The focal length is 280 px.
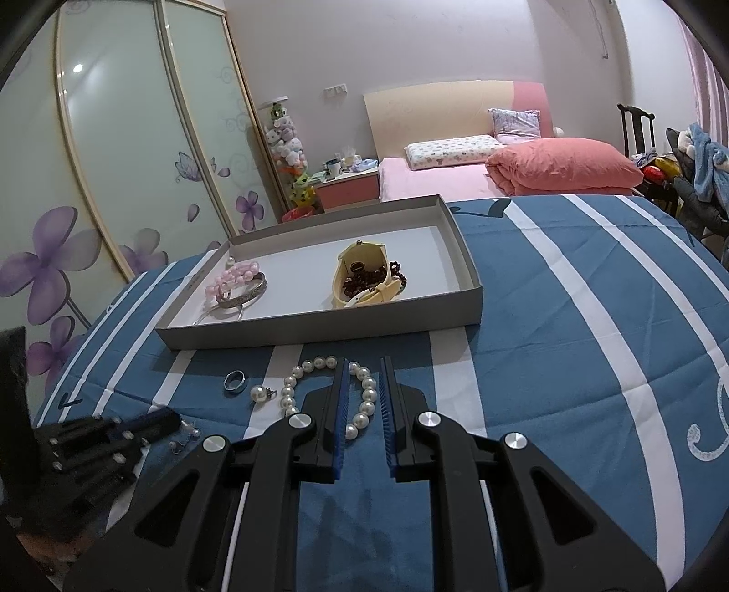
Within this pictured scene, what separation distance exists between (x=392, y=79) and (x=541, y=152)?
1.388m

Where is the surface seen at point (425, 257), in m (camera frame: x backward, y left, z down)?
(-0.293, -0.065, -0.040)

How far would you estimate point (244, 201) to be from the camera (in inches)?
67.98

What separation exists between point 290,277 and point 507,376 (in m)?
0.256

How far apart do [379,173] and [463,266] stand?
1.780 metres

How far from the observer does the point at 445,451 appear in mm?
63

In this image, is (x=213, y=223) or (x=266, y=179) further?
(x=266, y=179)

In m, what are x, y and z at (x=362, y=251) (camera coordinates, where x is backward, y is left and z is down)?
(-0.267, 0.001, -0.042)

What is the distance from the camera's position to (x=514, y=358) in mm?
171

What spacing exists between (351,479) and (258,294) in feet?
0.752

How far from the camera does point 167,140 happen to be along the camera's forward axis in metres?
1.026

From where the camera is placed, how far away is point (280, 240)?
0.395 meters

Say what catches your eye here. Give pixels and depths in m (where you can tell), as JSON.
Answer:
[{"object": "wardrobe", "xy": [114, 160]}, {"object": "pink quilt", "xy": [561, 169], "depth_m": 0.830}, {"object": "cloth", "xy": [570, 319], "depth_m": 0.180}, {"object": "pearl bracelet", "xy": [289, 385]}]

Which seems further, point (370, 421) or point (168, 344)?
point (168, 344)

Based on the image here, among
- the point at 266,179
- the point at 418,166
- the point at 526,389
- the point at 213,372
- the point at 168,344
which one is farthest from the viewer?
the point at 266,179

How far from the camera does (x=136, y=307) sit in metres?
0.405

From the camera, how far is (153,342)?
0.294 m

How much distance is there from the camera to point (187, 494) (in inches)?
1.90
